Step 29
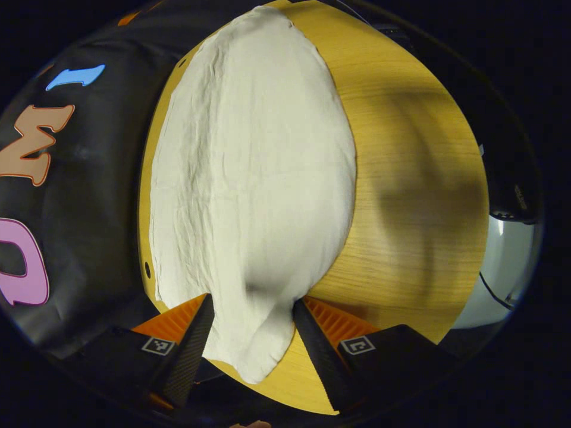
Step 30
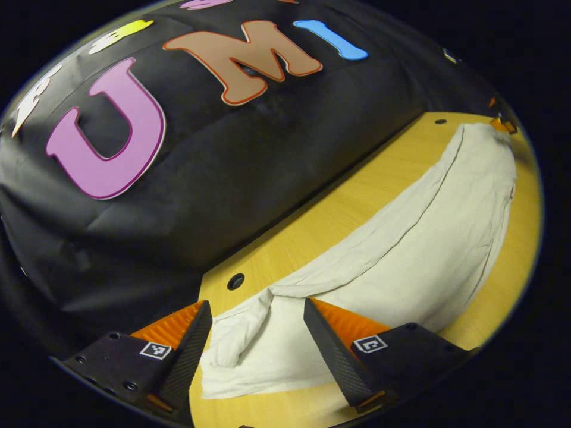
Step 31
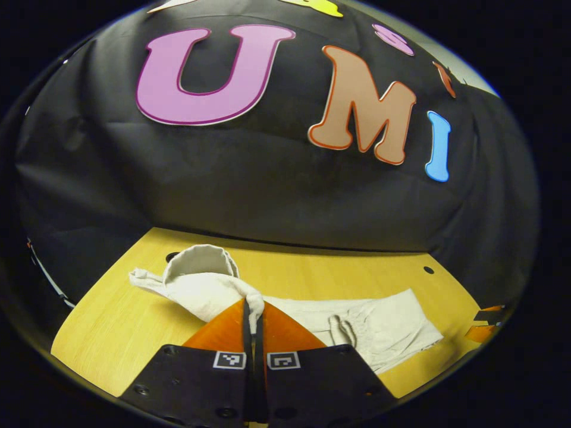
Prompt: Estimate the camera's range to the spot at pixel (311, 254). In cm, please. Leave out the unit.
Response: 53.0

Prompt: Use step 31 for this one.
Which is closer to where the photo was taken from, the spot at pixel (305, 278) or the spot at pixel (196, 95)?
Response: spot at pixel (196, 95)

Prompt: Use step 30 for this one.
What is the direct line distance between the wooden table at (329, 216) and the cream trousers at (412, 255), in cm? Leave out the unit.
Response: 22.7

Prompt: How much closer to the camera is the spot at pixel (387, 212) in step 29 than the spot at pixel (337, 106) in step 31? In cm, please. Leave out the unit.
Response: 22.7

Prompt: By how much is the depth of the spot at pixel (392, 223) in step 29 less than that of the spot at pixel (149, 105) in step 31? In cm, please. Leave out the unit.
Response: 14.3

